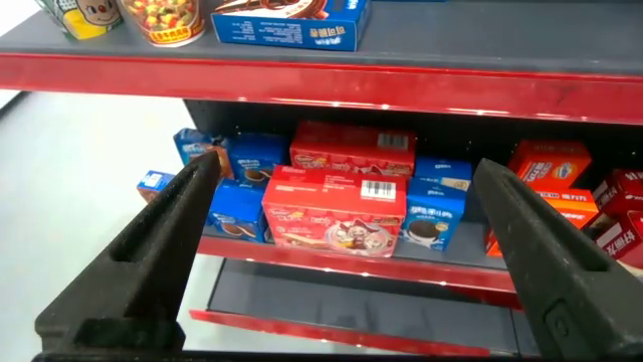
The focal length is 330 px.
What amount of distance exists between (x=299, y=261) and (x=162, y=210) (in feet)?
2.020

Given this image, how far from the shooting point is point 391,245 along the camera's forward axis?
24.04 inches

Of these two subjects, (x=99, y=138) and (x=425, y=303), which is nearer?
(x=425, y=303)

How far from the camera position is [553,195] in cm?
54.7

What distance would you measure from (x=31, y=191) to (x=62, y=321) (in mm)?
2128

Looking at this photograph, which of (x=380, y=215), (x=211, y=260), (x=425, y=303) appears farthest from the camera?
(x=211, y=260)

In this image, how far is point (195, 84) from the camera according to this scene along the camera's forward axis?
0.346m

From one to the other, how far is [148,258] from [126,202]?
1772mm

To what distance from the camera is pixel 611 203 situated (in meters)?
0.584

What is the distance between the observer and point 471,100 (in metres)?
0.314

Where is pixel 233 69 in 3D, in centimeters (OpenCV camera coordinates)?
(-8.6, -11.6, 33.1)

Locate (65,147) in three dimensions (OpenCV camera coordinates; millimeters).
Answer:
(-1403, -221, 1825)

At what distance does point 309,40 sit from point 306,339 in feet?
3.461

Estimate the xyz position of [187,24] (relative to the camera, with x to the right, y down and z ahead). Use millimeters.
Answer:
(-136, -166, 338)

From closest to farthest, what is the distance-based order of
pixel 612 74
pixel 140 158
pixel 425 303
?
pixel 612 74
pixel 425 303
pixel 140 158

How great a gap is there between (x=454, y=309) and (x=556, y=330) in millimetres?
1116

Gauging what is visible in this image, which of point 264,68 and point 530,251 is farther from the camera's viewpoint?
point 264,68

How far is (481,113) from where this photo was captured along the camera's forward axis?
12.50 inches

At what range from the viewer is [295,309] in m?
1.120

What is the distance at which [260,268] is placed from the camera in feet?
3.952

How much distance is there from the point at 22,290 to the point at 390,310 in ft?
4.922

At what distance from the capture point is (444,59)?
1.022 ft

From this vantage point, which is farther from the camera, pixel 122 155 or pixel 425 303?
pixel 122 155
